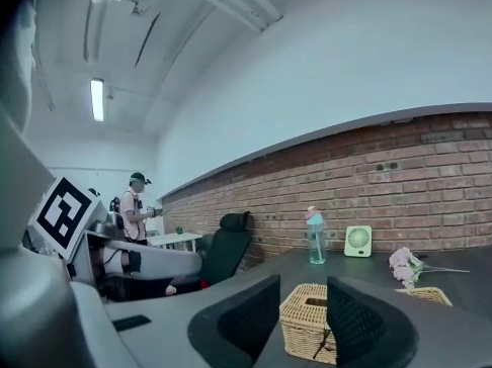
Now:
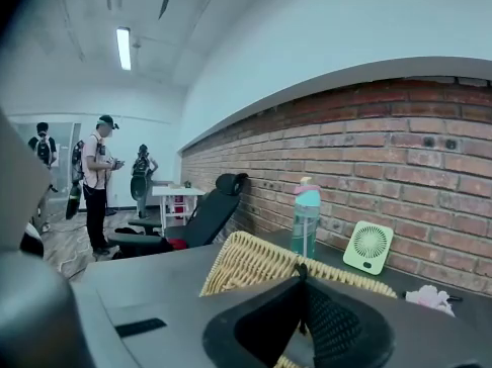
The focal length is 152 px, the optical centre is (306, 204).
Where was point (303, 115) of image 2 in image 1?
[290, 160]
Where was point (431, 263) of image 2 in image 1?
[401, 240]
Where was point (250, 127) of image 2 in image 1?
[242, 172]
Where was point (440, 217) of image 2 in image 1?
[397, 211]
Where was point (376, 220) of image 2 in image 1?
[358, 223]
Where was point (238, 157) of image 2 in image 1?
[235, 198]
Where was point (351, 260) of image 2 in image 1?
[350, 252]
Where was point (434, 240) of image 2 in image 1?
[398, 225]
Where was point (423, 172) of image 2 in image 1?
[380, 186]
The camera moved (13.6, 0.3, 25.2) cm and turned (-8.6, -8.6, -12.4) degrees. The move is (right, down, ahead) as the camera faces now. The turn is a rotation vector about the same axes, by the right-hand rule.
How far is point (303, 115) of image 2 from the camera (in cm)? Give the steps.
In image 1: (290, 160)
Lens distortion: too large to triangulate
Estimated depth ~ 71.1 cm
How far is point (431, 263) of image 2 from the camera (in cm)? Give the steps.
In image 1: (401, 240)
Lens distortion: too large to triangulate
Estimated depth ~ 40.3 cm
